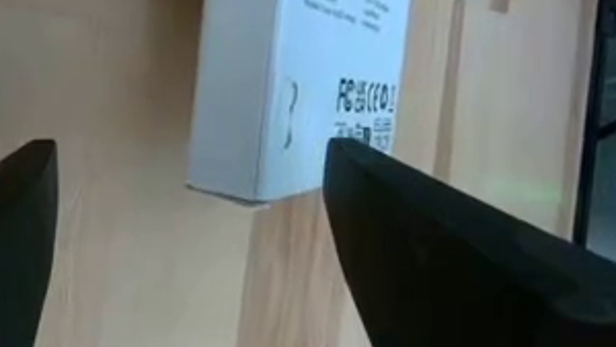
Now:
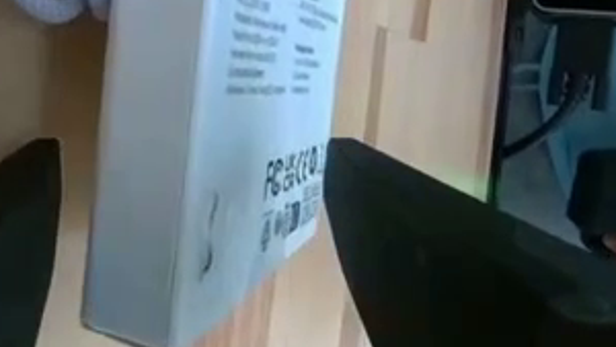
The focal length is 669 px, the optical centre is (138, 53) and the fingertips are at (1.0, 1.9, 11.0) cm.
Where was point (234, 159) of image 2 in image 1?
[311, 63]
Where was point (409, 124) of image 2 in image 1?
[491, 89]
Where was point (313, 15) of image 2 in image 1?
out of view
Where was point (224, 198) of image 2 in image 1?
[302, 92]
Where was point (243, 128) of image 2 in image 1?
[318, 39]
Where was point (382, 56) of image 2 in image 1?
[460, 24]
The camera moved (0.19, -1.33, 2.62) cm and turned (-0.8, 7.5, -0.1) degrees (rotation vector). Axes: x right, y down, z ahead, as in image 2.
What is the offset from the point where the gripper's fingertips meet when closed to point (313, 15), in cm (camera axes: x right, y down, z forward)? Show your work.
Same point in image 1: out of view, so can't triangulate
Estimated depth ≈ 12.9 cm
Right of the camera = (x - centre x) · depth / focal length = (313 - 138) · 12.9 / 669 = 3.4 cm
Down from the camera = (y - centre y) · depth / focal length = (15 - 53) · 12.9 / 669 = -0.7 cm
Offset = (right, down, depth) - fingertips = (3.4, -0.7, 12.9) - (1.0, 1.9, 11.0) = (2.4, -2.6, 1.9) cm
Between the fingers? no
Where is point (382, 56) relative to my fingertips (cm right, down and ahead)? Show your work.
Same point in image 1: (460, 24)
Lens distortion: small
With the camera's turn undone = (460, 24) rotated by (0.8, -7.5, 0.1) degrees = (358, 17)
Parallax in y = 17 - 56 = -39 px
Pixels from centre = 17 - 53 = -36 px
Depth = (focal length · move down - pixels from centre · move ahead) / parallax = (669 · (-1.33) - (-36) · 2.62) / (-39) = (-889.77 - (-94.32)) / (-39) = -795.45 / (-39) = 20.4 cm
Right of the camera = (x - centre x) · depth / focal length = (382 - 138) · 20.4 / 669 = 7.4 cm
Down from the camera = (y - centre y) · depth / focal length = (56 - 53) · 20.4 / 669 = 0.1 cm
Offset = (right, down, depth) - fingertips = (7.4, 0.1, 20.4) - (1.0, 1.9, 11.0) = (6.4, -1.8, 9.4) cm
Between the fingers? no
